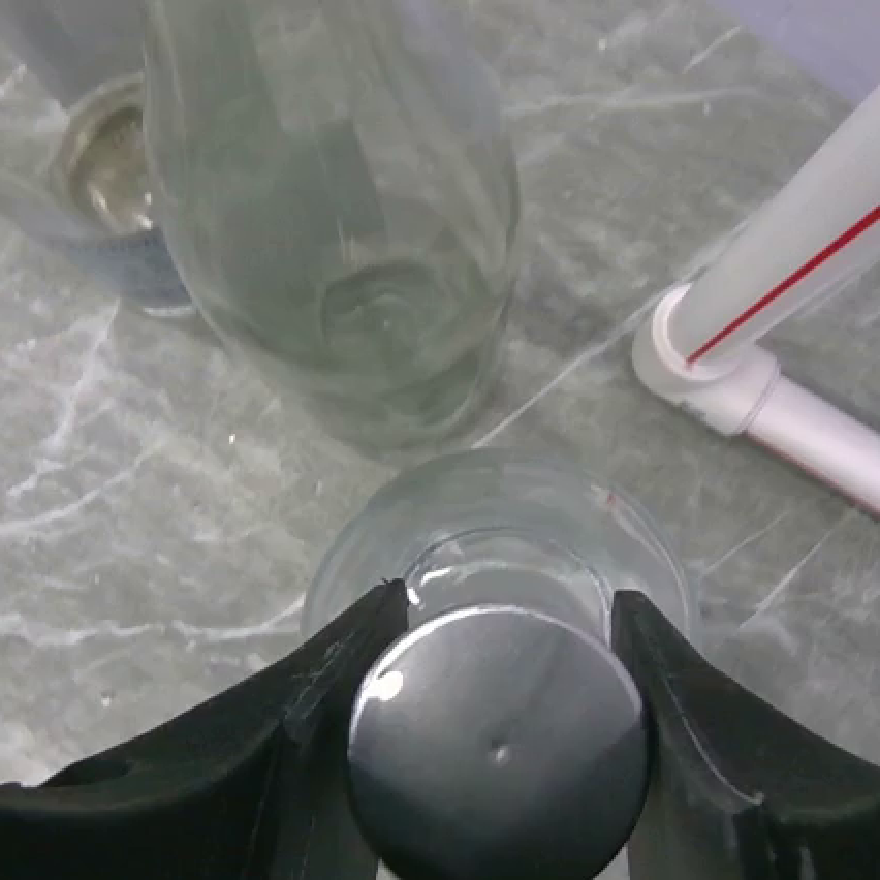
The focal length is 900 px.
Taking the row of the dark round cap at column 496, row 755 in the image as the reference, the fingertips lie above it.
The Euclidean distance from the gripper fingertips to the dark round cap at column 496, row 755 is 5 centimetres.
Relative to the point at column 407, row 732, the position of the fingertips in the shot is higher.
